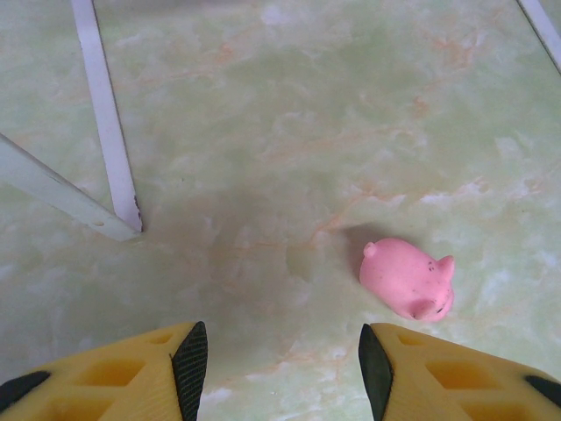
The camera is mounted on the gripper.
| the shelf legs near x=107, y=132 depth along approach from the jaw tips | 115 millimeters. |
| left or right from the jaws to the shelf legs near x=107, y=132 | Left. |
